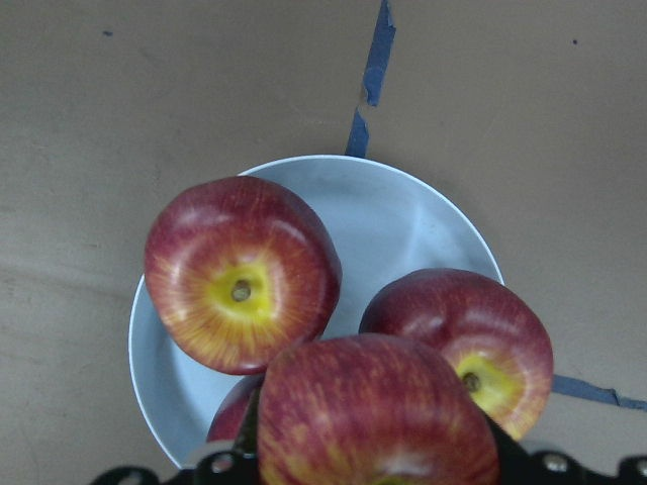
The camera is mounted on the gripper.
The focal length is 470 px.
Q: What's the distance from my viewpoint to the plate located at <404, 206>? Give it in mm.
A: 228
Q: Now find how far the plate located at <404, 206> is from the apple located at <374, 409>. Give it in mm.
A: 136
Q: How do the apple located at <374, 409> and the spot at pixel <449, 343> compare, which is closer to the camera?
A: apple located at <374, 409>
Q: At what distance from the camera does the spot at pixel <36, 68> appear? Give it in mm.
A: 220
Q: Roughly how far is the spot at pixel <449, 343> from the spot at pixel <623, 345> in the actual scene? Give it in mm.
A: 143
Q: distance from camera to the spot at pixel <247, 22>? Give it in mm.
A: 223
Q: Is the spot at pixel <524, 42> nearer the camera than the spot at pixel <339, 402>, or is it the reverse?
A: spot at pixel <339, 402>
